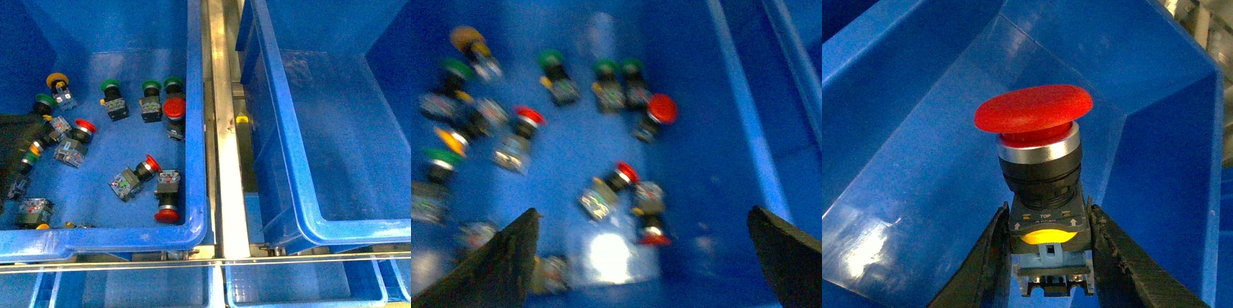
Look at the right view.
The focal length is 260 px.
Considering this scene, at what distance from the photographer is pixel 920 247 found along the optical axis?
0.280 m

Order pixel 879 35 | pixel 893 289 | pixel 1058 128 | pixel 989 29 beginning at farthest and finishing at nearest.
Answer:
1. pixel 989 29
2. pixel 893 289
3. pixel 879 35
4. pixel 1058 128

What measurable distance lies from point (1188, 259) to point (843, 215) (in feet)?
1.130

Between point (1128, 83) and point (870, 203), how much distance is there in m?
0.436

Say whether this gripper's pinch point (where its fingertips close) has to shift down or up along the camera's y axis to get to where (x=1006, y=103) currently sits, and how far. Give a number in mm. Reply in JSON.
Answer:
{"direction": "up", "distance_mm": 40}

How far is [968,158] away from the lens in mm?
340

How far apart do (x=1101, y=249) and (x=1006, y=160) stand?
0.135ft

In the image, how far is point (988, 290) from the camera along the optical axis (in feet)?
0.216

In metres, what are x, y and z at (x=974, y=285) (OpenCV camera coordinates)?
(-0.014, 0.032, 0.064)

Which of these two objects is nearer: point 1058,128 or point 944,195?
point 1058,128

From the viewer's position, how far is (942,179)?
0.316 metres

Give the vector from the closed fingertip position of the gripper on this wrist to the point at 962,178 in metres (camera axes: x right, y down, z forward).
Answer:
(-0.092, 0.004, 0.227)

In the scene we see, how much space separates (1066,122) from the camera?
0.077 metres

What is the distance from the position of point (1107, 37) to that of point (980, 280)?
43.3 centimetres

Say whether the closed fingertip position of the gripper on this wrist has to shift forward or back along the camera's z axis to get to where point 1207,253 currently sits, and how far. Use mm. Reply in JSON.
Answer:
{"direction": "forward", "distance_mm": 137}

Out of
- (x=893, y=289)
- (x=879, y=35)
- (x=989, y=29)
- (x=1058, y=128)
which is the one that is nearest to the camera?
(x=1058, y=128)

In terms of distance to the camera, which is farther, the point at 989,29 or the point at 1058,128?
the point at 989,29

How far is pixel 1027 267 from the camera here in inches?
3.63

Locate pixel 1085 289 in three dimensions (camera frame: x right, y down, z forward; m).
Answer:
(0.021, 0.049, 0.094)

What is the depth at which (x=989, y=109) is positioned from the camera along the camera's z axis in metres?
0.083

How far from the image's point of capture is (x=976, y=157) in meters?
0.345

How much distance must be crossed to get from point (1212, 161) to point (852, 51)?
13.85 inches

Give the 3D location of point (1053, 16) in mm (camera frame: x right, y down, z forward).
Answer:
(42, -231, 418)

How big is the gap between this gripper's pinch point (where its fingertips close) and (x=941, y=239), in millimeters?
233

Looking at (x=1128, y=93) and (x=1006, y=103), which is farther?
(x=1128, y=93)

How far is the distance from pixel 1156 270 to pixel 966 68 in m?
0.380

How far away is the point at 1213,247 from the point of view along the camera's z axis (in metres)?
0.243
